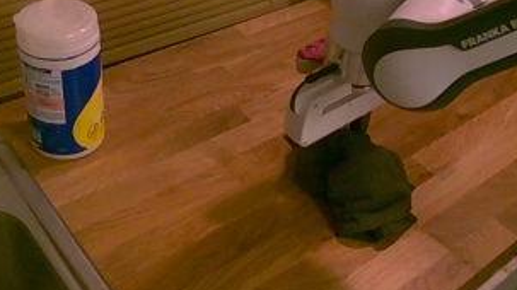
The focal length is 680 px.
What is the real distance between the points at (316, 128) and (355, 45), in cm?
11.7
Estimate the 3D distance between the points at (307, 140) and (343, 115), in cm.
5.7
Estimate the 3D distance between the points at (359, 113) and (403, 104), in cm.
19.5
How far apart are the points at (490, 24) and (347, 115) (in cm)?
28.5
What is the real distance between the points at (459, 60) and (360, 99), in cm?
23.7
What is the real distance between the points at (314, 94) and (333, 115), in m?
0.051
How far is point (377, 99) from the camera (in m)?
0.870
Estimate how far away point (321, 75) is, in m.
0.791
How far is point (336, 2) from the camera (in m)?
0.763
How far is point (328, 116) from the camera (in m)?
0.820
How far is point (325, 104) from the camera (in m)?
0.801
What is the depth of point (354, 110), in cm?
84.7
